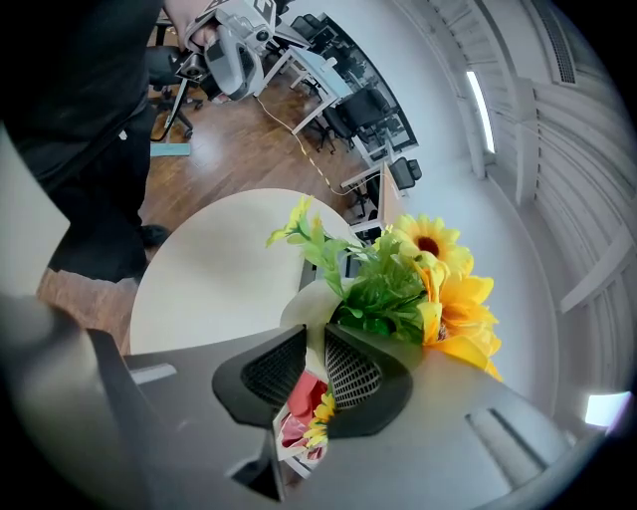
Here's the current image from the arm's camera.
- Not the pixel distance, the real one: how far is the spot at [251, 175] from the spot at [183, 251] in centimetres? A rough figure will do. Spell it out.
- One hundred sixteen centimetres
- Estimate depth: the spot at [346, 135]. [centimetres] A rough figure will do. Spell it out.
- One hundred seventy-seven centimetres
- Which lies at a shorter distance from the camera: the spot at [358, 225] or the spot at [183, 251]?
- The spot at [183, 251]
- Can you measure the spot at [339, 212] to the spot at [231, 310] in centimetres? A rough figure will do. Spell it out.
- Two hundred centimetres
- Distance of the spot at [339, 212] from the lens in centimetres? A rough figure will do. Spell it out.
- Two hundred nine centimetres
